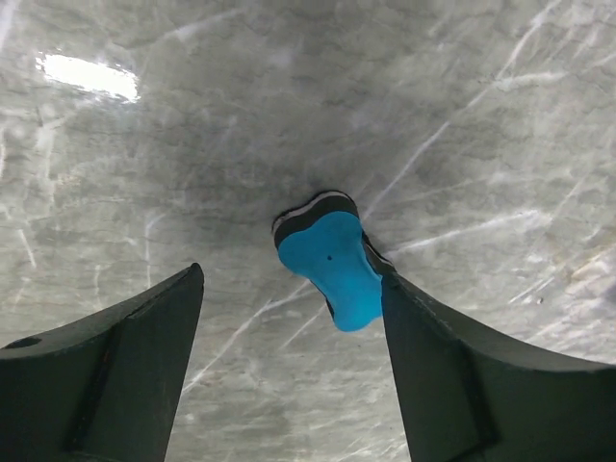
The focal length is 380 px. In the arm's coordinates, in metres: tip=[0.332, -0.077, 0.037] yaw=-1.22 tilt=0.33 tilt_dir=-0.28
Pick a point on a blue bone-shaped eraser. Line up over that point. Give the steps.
Blue bone-shaped eraser: pixel (332, 265)
Where the gripper would land: (288, 264)
Offset right in the image ≈ 0.018 m
Offset up in the image ≈ -0.002 m
Image right, in the arm's axes = (cos(yaw), sin(yaw)) = (cos(-1.22), sin(-1.22)) = (0.344, -0.939)
Image up, in the arm's axes = (-sin(yaw), cos(yaw)) = (0.939, 0.344)
Move = offset right × image right + offset up × image up = 0.018 × (0.344, -0.939) + (-0.002) × (0.939, 0.344) = (0.004, -0.018) m
New position = tip + move = (0.332, -0.077) + (0.004, -0.018) = (0.336, -0.095) m
Length of the move = √(0.004² + (-0.018)²) = 0.018 m
Lined up to begin with (within 0.02 m)? 0.018 < 0.02, so yes
